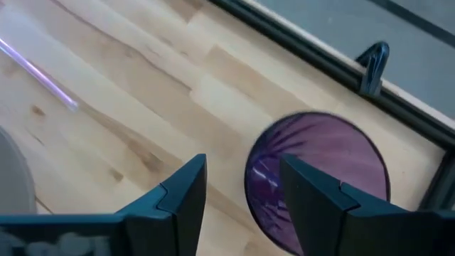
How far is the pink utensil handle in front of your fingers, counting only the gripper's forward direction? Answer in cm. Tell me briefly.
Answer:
Something like 22.5 centimetres.
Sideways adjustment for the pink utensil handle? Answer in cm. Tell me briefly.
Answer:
Something like 26.1 centimetres to the left.
